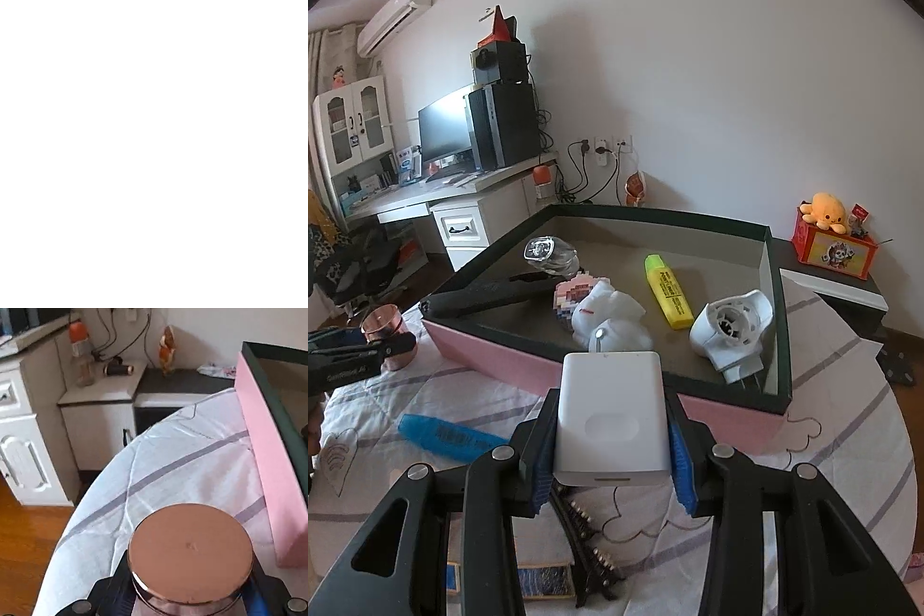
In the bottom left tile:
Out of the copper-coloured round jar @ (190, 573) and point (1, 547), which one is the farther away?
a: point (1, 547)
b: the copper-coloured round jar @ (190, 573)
a
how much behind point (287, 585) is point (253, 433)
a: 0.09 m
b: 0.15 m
a
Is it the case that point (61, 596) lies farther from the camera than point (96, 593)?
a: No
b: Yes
b
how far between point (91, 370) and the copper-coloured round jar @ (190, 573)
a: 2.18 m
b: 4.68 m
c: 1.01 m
c
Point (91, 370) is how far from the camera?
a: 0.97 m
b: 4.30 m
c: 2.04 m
a
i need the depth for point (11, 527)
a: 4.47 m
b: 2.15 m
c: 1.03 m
c
